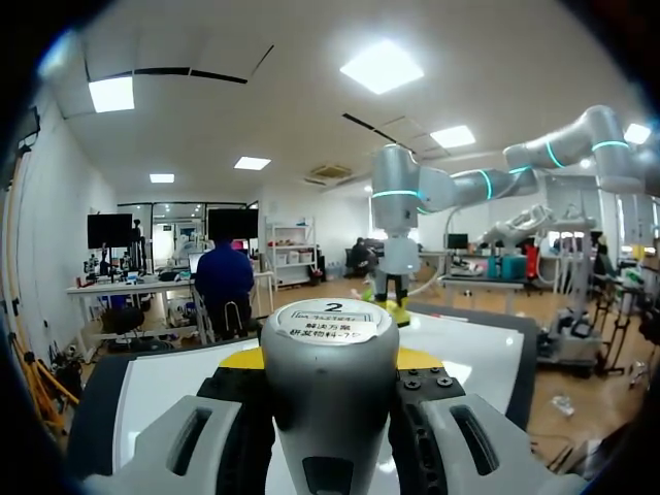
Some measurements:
The z-distance from the camera to the probe at [330, 373] is 0.06m.
Of the spot at pixel [456, 233] and the spot at pixel [512, 279], the more distant from the viewpoint is the spot at pixel [456, 233].
The spot at pixel [188, 388] appears at a camera distance of 0.29m.
The spot at pixel [159, 235] lies at roughly 4.28m from the camera.
